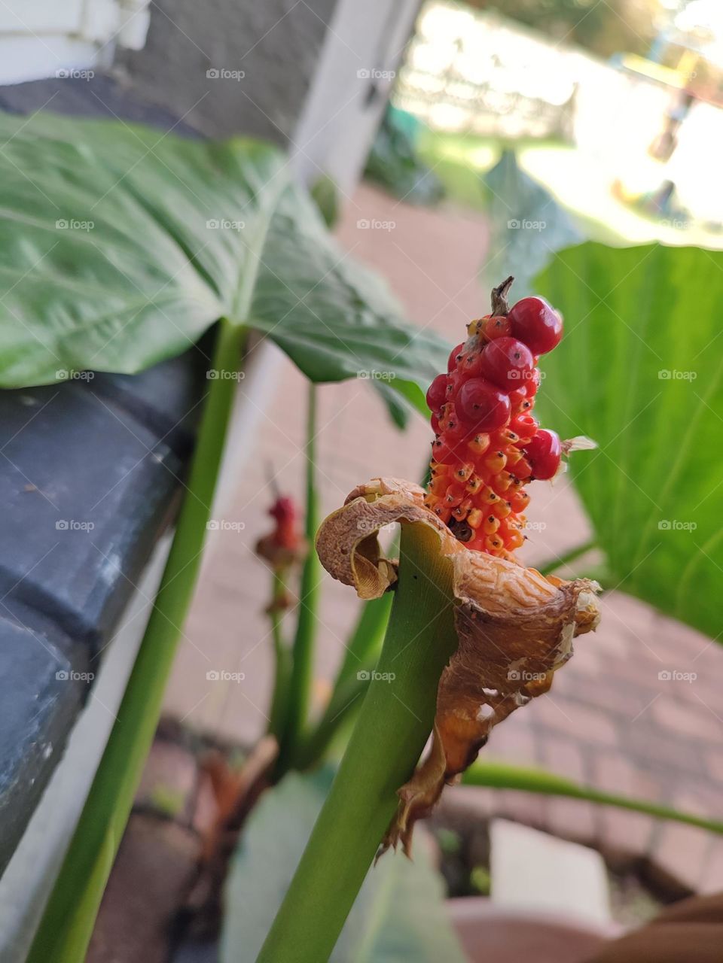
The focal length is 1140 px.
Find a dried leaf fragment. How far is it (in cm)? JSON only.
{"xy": [487, 631], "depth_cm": 33.4}
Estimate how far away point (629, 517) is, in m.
0.62
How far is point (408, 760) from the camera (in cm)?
36.8
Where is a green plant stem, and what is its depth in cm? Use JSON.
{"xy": [303, 604], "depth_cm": 75.9}
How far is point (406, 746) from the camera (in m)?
0.36
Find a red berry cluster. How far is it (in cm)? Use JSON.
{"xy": [492, 426], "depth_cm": 34.1}
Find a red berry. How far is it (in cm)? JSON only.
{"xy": [536, 325], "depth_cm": 33.7}
